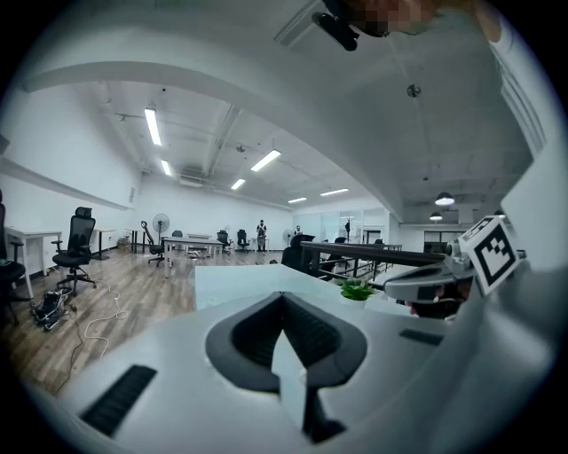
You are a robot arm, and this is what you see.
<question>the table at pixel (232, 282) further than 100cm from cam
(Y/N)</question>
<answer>N</answer>
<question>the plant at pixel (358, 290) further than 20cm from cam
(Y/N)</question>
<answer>Y</answer>
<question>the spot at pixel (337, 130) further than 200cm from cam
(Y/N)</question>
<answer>N</answer>
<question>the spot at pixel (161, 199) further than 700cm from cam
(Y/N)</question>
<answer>N</answer>
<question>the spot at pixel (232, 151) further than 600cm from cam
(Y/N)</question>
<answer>N</answer>
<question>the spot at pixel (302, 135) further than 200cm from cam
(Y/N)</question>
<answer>N</answer>
